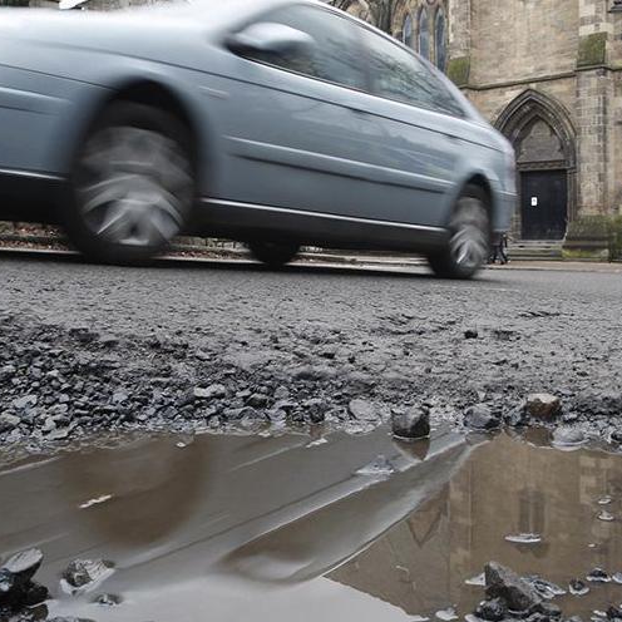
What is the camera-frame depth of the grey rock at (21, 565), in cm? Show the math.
Opposite edges: (4, 563), (42, 563)
Actual span across the view ≈ 6.6 cm
Span in pixels = 42 - 4 = 38 px
Focal length ≈ 930 px
Depth = focal length · actual span / span in pixels = 930 · 6.6 / 38 = 161.5 cm
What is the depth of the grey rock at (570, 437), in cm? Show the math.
Opposite edges: (552, 436), (589, 436)
Actual span across the view ≈ 10.9 cm
Span in pixels = 589 - 552 = 37 px
Depth = focal length · actual span / span in pixels = 930 · 10.9 / 37 = 274.0 cm
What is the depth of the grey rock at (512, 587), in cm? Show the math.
Opposite edges: (484, 566), (541, 603)
Actual span across the view ≈ 11.4 cm
Span in pixels = √((541 - 484)² + (603 - 566)²) = 68 px
Depth = focal length · actual span / span in pixels = 930 · 11.4 / 68 = 155.9 cm
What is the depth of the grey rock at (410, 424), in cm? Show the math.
Opposite edges: (390, 423), (430, 423)
Actual span across the view ≈ 11.7 cm
Span in pixels = 430 - 390 = 40 px
Depth = focal length · actual span / span in pixels = 930 · 11.7 / 40 = 272.0 cm
